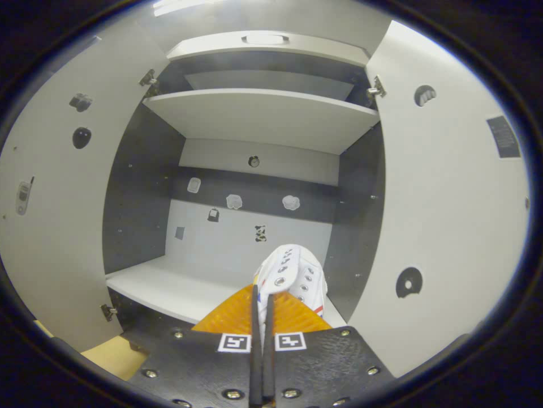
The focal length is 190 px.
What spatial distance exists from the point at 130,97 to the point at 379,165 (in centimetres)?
48.3

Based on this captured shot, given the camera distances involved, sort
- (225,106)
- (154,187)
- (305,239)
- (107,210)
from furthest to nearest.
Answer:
(305,239) > (154,187) > (225,106) > (107,210)

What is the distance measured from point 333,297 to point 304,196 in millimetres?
314

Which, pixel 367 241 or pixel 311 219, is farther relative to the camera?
pixel 311 219

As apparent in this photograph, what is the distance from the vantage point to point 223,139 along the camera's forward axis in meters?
0.517

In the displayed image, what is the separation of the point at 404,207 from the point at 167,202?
0.567m

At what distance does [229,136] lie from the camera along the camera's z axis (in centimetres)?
48.4

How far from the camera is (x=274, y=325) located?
0.262ft

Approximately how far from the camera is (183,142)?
501mm

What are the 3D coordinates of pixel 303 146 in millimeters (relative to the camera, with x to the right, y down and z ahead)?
(96, -193, 507)

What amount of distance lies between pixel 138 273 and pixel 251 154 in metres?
0.483

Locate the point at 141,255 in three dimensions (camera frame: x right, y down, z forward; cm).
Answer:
(-34.4, 15.3, 37.1)

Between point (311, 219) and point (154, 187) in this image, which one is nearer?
point (154, 187)

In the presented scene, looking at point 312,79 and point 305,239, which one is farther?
point 305,239

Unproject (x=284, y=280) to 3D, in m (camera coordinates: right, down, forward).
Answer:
(0.011, 0.069, 0.132)

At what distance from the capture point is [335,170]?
51.2cm

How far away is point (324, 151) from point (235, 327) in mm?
539

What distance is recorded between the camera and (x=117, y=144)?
230mm

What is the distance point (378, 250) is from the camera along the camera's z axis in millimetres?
217

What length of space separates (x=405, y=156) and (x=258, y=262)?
46.3 centimetres

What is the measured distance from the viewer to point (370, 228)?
0.271 meters

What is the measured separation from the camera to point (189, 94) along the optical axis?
26.7 centimetres

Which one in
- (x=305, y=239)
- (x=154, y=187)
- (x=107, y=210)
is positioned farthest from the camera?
(x=305, y=239)
